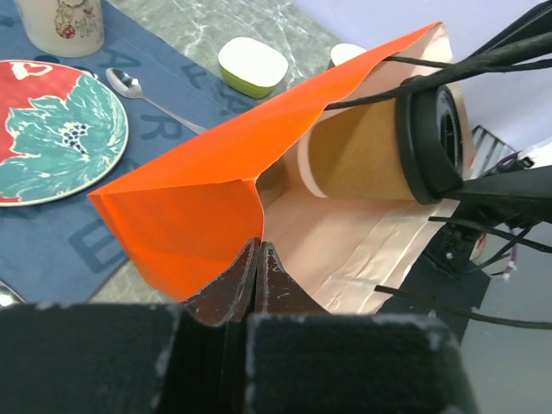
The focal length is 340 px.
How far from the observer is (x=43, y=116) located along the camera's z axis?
41.6cm

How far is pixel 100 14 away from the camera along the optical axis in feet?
1.581

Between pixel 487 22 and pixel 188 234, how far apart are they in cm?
68.9

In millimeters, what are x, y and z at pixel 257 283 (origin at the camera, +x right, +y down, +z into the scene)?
(-5, 21, 98)

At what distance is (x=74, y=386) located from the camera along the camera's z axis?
0.029m

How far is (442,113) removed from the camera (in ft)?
0.708

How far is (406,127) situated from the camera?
20.2 centimetres

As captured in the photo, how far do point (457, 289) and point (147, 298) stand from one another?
0.415 metres

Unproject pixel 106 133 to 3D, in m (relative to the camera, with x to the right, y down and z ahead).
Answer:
(-0.213, -0.096, 0.424)

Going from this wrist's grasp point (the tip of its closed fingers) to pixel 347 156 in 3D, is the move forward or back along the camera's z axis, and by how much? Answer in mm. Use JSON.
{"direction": "forward", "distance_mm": 87}

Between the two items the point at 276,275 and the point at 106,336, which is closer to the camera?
the point at 106,336

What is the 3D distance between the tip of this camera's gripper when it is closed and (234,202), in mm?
24

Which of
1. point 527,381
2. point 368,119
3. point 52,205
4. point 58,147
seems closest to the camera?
point 368,119

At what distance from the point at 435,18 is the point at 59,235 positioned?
28.64 inches

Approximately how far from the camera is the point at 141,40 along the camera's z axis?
1.780 feet

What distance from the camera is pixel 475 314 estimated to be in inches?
18.22

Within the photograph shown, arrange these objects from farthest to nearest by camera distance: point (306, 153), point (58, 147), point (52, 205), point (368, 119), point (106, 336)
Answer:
point (58, 147) → point (52, 205) → point (306, 153) → point (368, 119) → point (106, 336)

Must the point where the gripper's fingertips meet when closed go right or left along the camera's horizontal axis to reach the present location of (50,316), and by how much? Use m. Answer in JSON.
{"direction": "left", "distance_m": 0.017}

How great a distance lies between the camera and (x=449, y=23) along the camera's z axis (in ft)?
2.080

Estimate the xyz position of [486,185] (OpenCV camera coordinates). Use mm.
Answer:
(137, -16, 216)

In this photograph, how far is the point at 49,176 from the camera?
37.9 centimetres

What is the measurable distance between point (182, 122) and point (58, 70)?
169mm

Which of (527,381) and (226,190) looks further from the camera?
(527,381)

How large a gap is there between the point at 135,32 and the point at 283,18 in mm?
314

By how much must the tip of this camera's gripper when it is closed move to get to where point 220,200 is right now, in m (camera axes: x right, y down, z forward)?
(-0.019, -0.022, 0.006)

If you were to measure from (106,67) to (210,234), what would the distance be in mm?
438

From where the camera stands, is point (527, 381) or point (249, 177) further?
point (527, 381)
